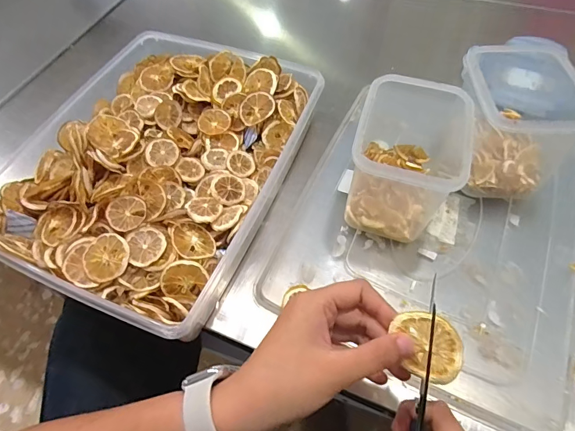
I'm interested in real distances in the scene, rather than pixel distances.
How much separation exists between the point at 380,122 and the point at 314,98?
0.106 metres

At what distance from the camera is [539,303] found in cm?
38.3

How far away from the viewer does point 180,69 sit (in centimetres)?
48.9

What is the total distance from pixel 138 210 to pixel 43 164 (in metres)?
0.154

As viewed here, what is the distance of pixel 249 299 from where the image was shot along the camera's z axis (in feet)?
1.311

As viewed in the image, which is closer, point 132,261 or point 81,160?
point 132,261

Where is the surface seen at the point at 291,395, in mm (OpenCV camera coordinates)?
(2, 113, 252)

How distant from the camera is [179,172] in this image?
43.3cm

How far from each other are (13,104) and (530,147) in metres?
0.706

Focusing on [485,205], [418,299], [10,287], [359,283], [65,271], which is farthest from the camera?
[10,287]

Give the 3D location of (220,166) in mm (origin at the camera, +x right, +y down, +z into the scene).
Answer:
(-79, -58, 445)

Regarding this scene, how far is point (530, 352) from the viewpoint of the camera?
1.184ft

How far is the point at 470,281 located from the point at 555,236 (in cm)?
10.7

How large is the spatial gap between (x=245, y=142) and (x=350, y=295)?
0.264 m

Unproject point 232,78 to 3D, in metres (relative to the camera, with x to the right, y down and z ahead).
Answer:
(-0.072, -0.179, 0.485)

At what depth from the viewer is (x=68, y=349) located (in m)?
0.489

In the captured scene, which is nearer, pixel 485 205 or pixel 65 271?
pixel 65 271

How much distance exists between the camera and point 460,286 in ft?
1.299

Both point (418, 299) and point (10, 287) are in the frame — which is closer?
point (418, 299)

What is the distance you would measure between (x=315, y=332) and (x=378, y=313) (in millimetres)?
48

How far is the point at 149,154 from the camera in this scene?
0.429 meters

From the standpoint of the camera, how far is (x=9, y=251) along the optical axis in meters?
0.341

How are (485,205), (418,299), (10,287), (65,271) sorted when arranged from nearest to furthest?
(65,271), (418,299), (485,205), (10,287)
